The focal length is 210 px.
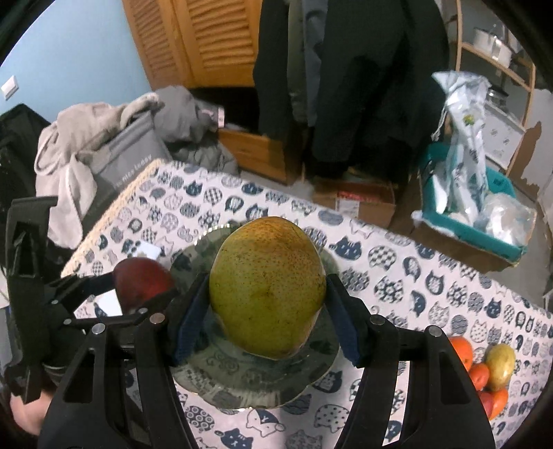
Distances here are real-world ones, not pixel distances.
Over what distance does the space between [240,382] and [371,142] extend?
0.588 meters

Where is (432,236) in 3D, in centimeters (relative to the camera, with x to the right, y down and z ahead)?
(35.7, 2.7, 35.9)

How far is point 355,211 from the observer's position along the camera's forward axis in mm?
612

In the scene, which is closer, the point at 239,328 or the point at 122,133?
the point at 239,328

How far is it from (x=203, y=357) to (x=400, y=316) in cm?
25.9

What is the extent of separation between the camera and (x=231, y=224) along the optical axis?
349 mm

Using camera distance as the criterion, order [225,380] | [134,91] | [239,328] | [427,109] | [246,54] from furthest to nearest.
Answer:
[134,91]
[246,54]
[427,109]
[225,380]
[239,328]

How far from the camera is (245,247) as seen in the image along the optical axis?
9.8 cm

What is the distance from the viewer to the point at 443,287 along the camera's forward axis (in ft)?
0.726

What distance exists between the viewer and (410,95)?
0.327 meters

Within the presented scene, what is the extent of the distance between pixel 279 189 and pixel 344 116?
508 mm

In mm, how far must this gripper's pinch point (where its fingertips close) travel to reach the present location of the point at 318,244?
190

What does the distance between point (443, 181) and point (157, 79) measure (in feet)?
3.920

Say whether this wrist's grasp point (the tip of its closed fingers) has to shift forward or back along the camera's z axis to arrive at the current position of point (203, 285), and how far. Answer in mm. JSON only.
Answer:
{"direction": "back", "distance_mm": 28}

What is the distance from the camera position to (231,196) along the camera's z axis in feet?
1.236

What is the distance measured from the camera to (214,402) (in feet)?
0.627

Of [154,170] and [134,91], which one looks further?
[134,91]

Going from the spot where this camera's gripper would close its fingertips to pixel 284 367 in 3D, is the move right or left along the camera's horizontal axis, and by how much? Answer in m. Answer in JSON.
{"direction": "right", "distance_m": 0.020}

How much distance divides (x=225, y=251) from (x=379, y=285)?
0.225 metres

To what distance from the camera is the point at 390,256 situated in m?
0.256

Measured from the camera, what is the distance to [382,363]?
0.050 metres

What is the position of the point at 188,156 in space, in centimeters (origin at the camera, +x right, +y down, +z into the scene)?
(-30.5, -25.8, 75.7)

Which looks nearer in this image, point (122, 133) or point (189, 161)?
point (122, 133)

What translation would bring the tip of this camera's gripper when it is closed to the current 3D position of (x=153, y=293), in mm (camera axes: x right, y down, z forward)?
(-94, 20, 20)

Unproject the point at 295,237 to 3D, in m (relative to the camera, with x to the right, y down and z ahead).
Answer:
(0.014, 0.007, 0.104)

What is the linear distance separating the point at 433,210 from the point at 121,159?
705 mm

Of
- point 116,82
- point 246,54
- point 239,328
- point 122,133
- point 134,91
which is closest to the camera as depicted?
point 239,328
